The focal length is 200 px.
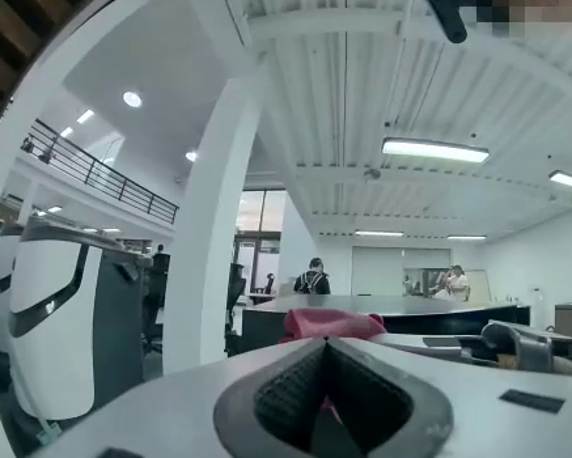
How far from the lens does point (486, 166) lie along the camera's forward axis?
74.85 inches

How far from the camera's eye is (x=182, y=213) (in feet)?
3.521

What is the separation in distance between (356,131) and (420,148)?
0.754m

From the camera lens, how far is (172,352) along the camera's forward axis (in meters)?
0.867

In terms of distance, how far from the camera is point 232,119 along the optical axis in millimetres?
1193

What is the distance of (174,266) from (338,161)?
2.417m

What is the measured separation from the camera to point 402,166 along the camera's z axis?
96.91 inches

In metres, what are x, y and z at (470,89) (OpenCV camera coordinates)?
(1.578, -1.324, 1.102)

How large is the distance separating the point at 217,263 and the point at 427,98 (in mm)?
2209

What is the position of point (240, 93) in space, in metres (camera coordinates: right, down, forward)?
(-0.349, -0.950, 1.269)

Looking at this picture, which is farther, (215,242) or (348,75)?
(348,75)

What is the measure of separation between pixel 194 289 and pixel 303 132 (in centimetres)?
205.1

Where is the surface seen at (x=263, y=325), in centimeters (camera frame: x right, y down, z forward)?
(-2.6, 10.3, 20.1)

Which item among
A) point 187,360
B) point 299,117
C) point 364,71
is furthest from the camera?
point 299,117

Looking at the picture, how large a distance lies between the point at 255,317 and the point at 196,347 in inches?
34.70

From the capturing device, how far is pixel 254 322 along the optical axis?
20.5cm

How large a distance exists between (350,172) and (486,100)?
1.882m

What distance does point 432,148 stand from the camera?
1.550m

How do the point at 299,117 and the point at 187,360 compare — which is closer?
the point at 187,360

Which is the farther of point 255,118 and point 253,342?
point 255,118

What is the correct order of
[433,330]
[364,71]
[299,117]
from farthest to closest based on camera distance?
1. [299,117]
2. [364,71]
3. [433,330]

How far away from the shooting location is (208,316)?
91.7 centimetres

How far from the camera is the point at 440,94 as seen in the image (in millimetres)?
1293
